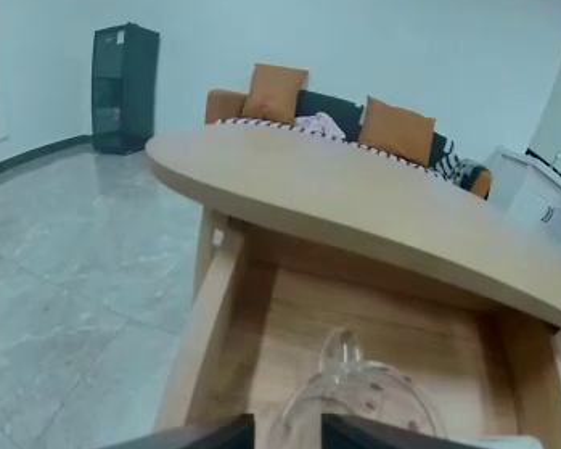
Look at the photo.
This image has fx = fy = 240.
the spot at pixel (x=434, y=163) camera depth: 65.4 inches.
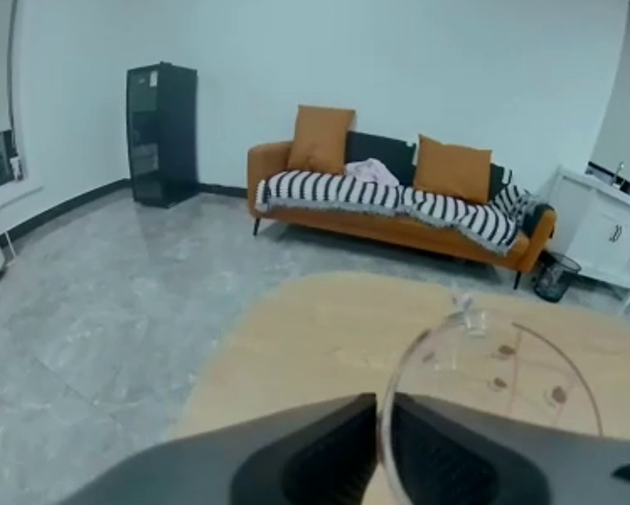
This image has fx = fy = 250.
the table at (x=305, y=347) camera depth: 13.2 inches.
